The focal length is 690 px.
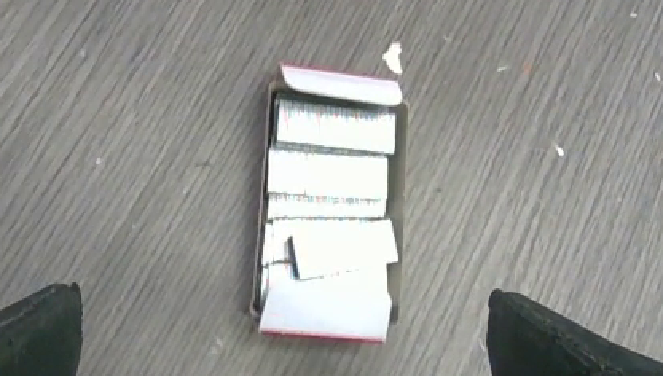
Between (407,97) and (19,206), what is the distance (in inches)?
4.76

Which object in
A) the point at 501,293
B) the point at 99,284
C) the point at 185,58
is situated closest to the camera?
the point at 501,293

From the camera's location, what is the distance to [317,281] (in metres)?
0.189

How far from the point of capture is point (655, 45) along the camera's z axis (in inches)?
9.87

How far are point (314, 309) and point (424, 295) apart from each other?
41 millimetres

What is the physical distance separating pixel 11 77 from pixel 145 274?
69 mm

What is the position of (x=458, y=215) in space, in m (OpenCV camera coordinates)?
(0.039, 0.009, 0.218)

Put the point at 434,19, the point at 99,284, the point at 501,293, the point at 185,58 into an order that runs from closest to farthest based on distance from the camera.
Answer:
the point at 501,293, the point at 99,284, the point at 185,58, the point at 434,19

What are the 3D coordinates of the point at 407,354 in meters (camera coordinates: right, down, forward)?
(0.022, 0.050, 0.204)

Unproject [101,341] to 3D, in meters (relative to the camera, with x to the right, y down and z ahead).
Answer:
(-0.063, 0.042, 0.184)

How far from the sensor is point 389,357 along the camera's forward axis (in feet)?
0.666

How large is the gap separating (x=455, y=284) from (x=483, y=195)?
0.030 m

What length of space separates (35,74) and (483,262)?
14.6 centimetres

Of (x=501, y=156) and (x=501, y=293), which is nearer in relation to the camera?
(x=501, y=293)

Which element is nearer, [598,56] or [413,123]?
[413,123]

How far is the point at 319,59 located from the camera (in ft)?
0.716

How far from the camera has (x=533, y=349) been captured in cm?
12.0

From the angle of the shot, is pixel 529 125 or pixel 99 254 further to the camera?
pixel 529 125

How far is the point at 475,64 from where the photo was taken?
0.231m

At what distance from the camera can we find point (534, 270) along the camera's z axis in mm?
220

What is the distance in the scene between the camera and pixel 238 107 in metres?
0.208

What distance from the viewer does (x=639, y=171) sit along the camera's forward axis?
0.238 metres

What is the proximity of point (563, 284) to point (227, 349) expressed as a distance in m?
0.108
